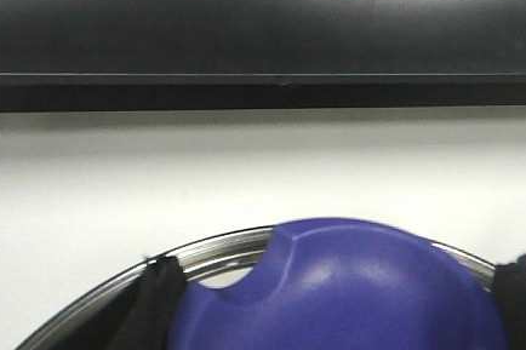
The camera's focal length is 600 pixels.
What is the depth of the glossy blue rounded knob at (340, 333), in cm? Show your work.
Real size ≈ 5.7 cm
Endpoints: (171, 333), (503, 333)
Apparent size = 503 − 171 = 332 px
Depth = focal length × real size ÷ apparent size = 600 × 5.7 ÷ 332 = 10.3 cm
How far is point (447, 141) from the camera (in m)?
0.463
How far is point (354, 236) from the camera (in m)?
0.120
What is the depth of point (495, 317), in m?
0.108
